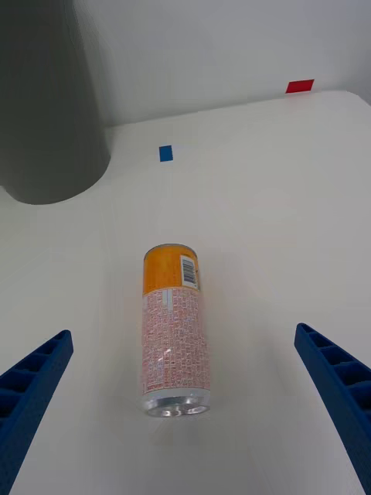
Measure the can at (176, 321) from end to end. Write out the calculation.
Actual size ≈ 13.9 cm
Opposite edges: (176, 244), (176, 415)
Apparent size = 415 − 244 = 171 px
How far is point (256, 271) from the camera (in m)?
0.31
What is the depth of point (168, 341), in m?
0.22
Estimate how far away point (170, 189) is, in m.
0.40
